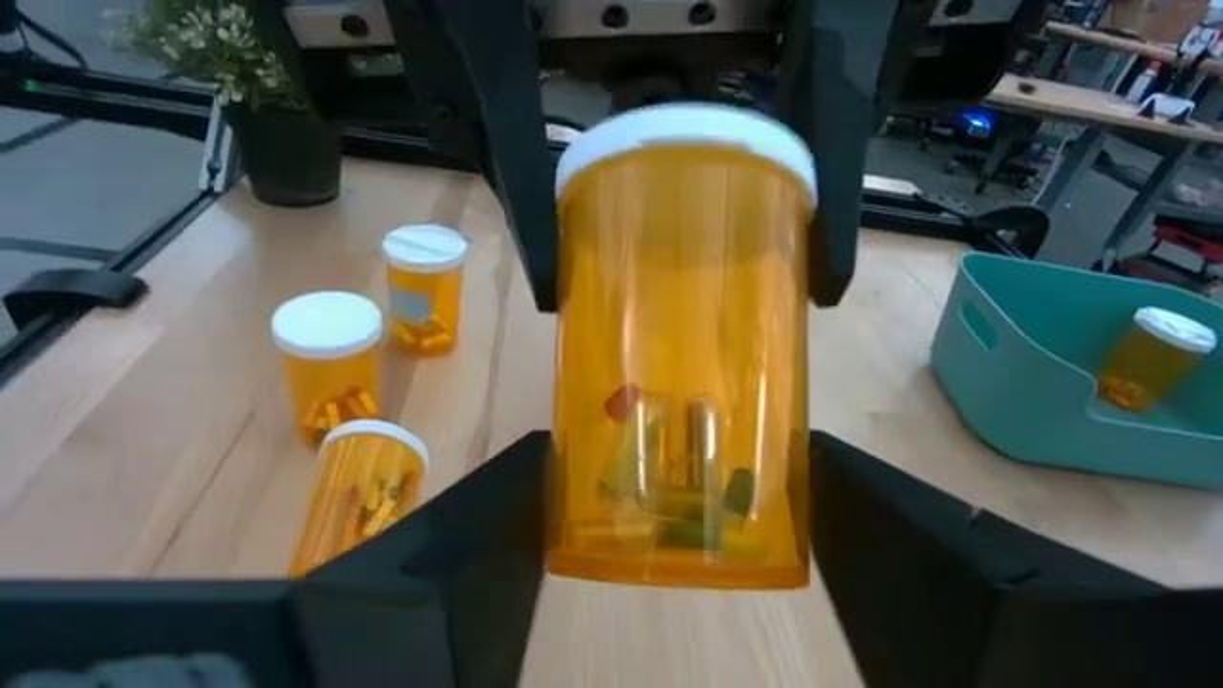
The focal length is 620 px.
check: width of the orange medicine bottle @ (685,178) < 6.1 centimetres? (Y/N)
Y
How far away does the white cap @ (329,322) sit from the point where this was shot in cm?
27.2
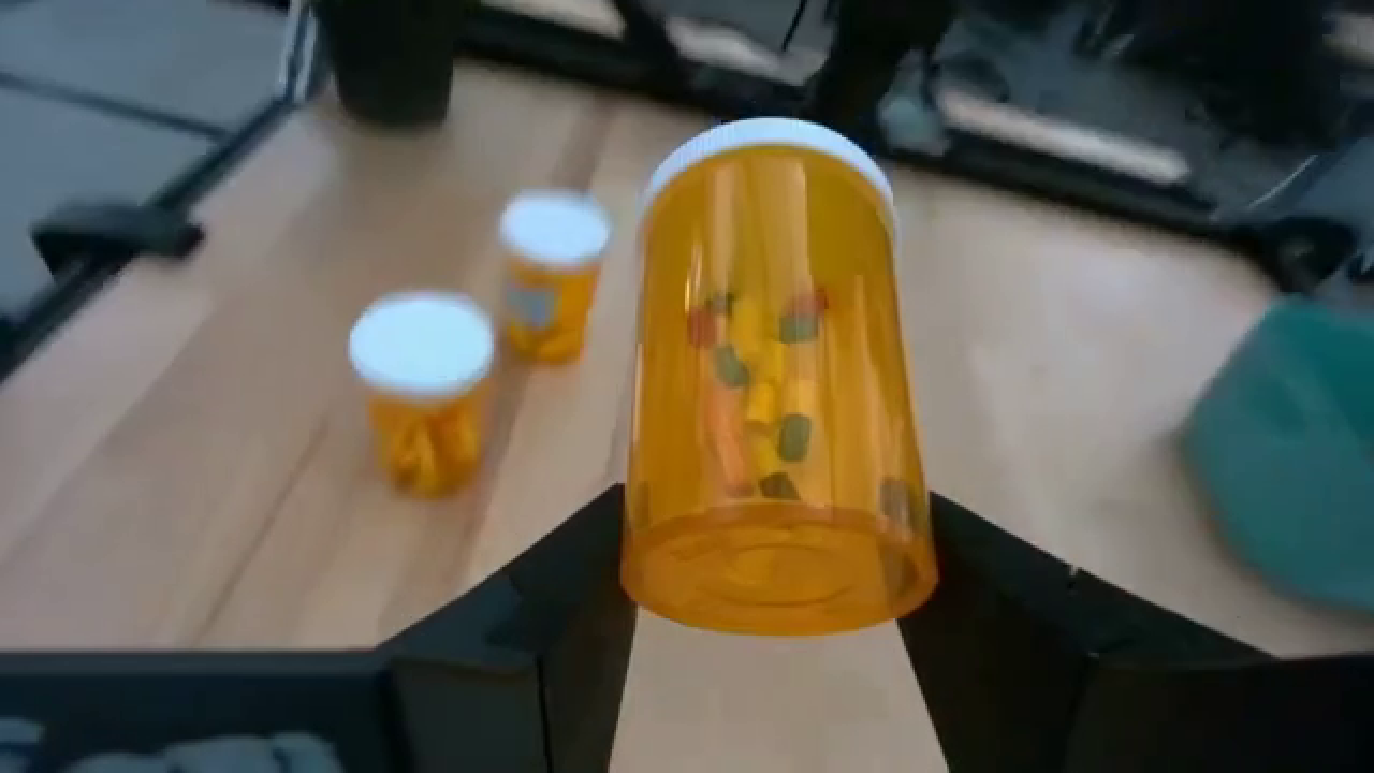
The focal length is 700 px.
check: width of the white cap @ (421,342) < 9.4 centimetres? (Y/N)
Y
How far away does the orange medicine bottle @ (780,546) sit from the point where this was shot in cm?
7.8
